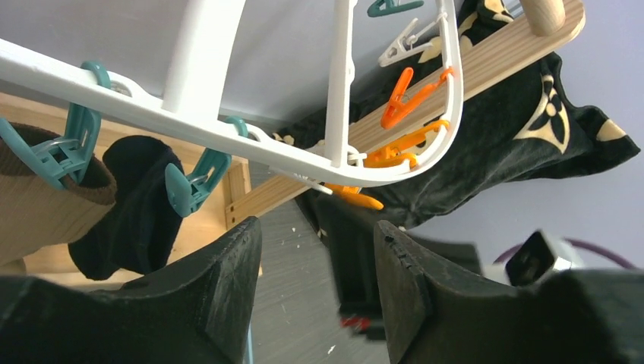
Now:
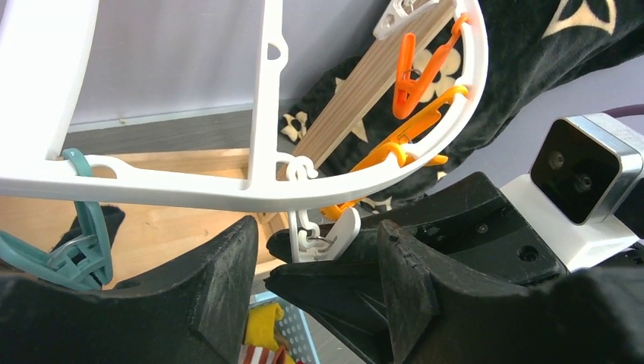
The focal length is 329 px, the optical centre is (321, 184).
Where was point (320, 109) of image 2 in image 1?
[310, 138]
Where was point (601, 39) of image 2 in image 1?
[554, 155]
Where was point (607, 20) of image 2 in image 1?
[561, 142]
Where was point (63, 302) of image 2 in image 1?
on the gripper
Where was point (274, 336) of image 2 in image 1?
hidden
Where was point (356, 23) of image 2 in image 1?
[362, 75]
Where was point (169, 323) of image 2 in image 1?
on the gripper
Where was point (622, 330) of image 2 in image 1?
on the gripper
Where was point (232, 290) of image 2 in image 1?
on the gripper
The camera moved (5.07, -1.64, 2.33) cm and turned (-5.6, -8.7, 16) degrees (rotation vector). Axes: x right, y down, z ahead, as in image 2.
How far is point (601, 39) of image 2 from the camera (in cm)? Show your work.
Match in image 1: (554, 155)
Lens distortion: small
Without the rotation = (554, 155) rotated by (5.6, 8.7, -16) degrees = (620, 35)
Disparity in x = 620 - 601 = 19 px
Pixels from centre = 620 - 321 = 299 px
Depth = (focal length × move right - pixels from centre × move ahead) / disparity = (329 × 5.07 - 299 × 2.33) / 19 = (1668.03 - 696.67) / 19 = 971.36 / 19 = 51.1 cm
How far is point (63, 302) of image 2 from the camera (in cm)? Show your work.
Match in image 1: it moves with the camera, so can't triangulate
Estimated depth ≈ 4.1 cm
